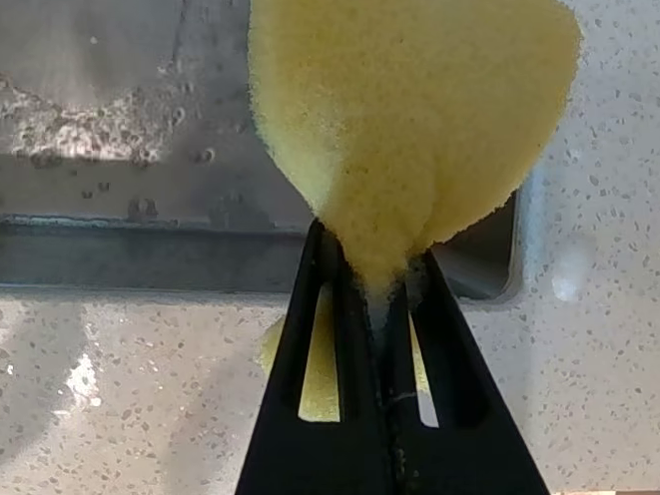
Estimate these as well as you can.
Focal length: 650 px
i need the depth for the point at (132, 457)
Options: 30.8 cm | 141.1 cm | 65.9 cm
30.8 cm
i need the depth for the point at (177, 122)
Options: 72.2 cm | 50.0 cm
50.0 cm
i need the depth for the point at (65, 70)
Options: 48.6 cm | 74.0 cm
48.6 cm
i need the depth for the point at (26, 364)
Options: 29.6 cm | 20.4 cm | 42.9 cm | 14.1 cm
29.6 cm
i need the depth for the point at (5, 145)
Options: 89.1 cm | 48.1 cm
48.1 cm
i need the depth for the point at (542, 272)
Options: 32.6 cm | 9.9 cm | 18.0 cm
32.6 cm
